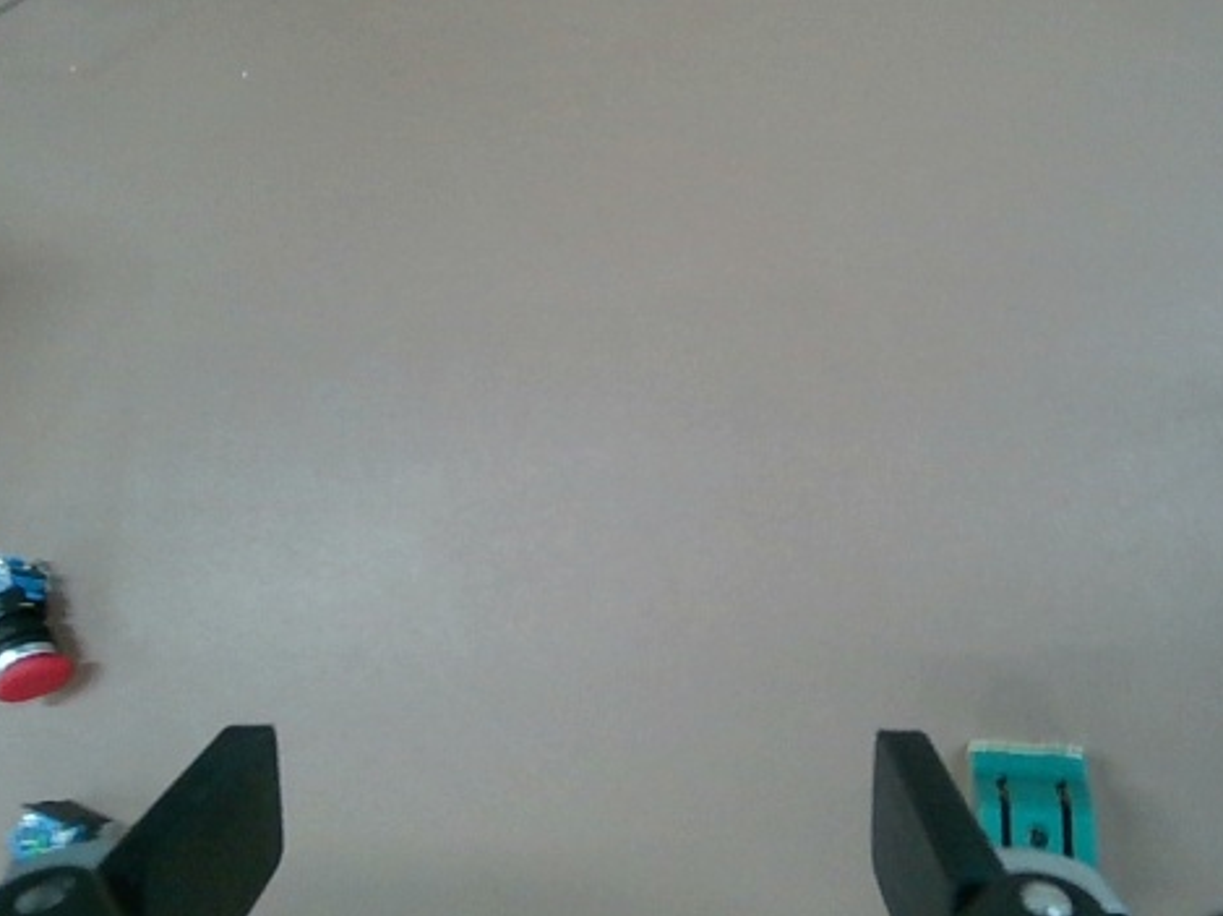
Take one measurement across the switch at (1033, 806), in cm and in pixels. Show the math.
Real size: about 3.9 cm
Edges: (1033, 745), (1033, 849)
Size in the image = 849 - 745 = 104 px
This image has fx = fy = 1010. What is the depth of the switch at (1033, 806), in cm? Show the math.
Distance = focal length * real size / size in the image = 1010 * 3.9 / 104 = 37.9 cm
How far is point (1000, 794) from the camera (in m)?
0.39
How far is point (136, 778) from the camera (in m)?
0.53
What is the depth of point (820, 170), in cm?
51.5
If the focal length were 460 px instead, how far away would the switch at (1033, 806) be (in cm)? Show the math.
Distance = focal length * real size / size in the image = 460 * 3.9 / 104 = 17.2 cm
